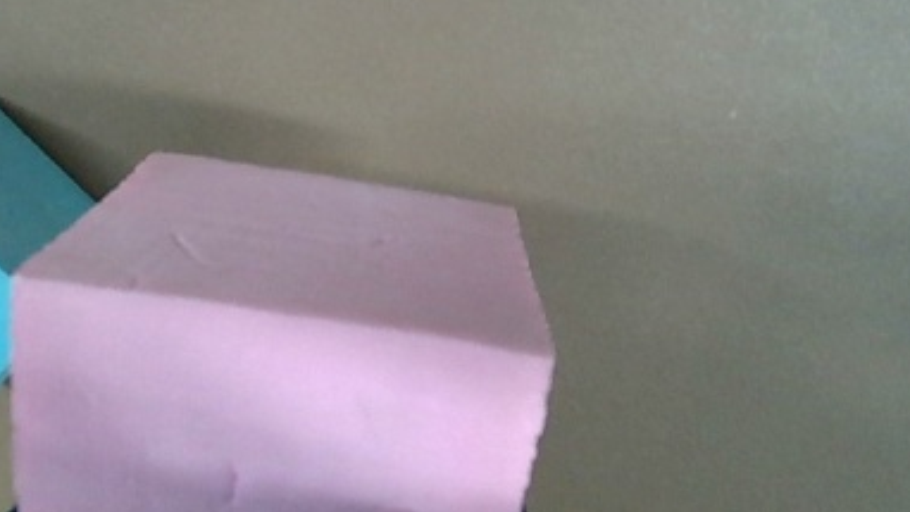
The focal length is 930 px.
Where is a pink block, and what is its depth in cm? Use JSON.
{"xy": [284, 372], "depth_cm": 10.6}
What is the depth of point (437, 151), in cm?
23.6
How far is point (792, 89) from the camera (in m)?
0.228
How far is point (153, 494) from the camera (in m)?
0.113
